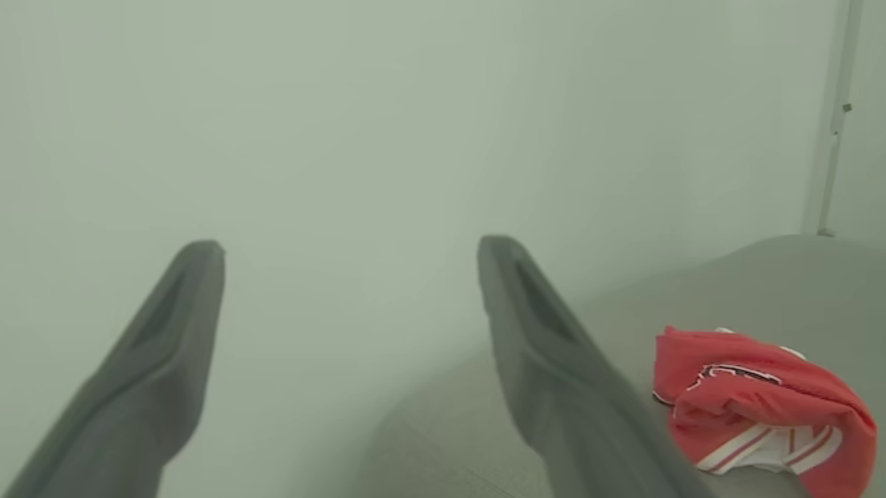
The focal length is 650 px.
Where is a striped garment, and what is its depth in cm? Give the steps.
Location: (762, 413)
Edge pixels: (743, 466), (786, 348)
Apparent size = √((786 - 743)² + (466 - 348)²) = 126 px
Real size ≈ 10.3 cm
Distance = focal length × real size / apparent size = 650 × 10.3 / 126 = 53.1 cm
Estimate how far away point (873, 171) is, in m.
1.171
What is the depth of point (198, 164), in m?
0.648
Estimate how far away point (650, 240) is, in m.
1.284
